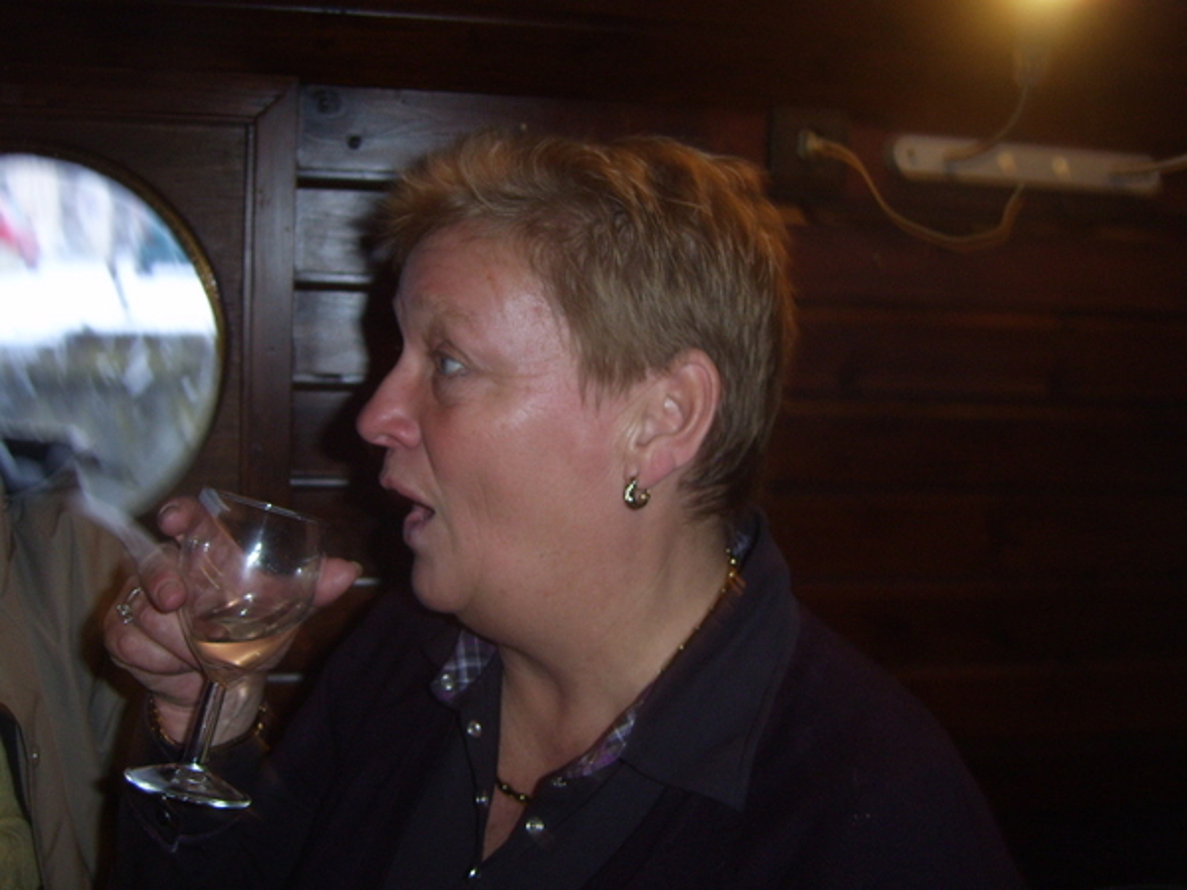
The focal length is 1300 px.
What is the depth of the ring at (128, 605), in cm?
66.0
